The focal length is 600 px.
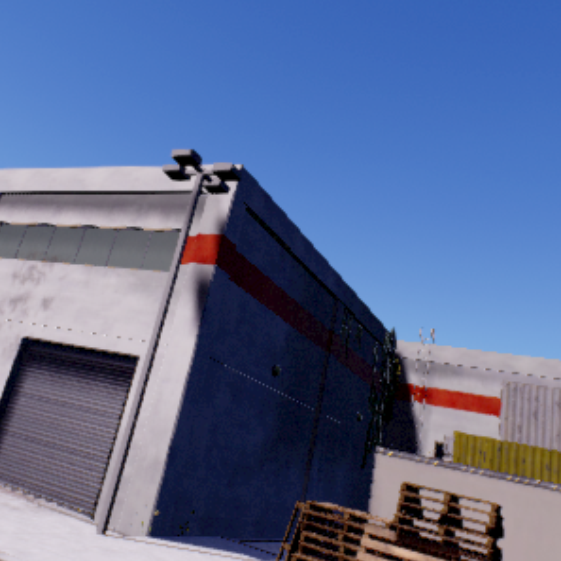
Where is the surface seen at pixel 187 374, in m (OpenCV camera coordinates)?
(-2.70, 2.60, 17.47)

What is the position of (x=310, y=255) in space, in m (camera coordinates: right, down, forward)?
(1.14, -1.10, 24.98)

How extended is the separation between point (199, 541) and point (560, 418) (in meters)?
16.0

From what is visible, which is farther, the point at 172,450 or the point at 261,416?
the point at 261,416

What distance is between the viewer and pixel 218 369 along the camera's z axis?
19370 millimetres

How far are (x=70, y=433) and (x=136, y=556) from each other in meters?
6.42

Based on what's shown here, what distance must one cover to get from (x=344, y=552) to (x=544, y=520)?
26.8 feet

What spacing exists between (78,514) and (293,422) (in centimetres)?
978

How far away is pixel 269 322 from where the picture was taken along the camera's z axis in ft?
73.7

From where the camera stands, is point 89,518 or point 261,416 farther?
point 261,416

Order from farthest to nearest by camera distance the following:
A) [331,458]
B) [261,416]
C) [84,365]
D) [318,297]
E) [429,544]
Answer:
[331,458]
[318,297]
[261,416]
[84,365]
[429,544]

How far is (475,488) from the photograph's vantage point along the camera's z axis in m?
20.2

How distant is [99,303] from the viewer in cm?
1985

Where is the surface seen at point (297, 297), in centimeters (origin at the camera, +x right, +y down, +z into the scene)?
(58, 58, 2469)

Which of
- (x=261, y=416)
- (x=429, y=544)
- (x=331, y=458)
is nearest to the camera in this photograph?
(x=429, y=544)

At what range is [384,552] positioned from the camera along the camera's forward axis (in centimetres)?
1350

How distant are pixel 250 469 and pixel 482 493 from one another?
24.6 ft

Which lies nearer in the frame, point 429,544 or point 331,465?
point 429,544

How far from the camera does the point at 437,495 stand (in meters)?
20.5

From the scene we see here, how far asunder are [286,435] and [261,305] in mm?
5856

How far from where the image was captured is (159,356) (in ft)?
59.9

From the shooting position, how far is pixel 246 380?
21178mm

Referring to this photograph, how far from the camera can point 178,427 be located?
17.2 m
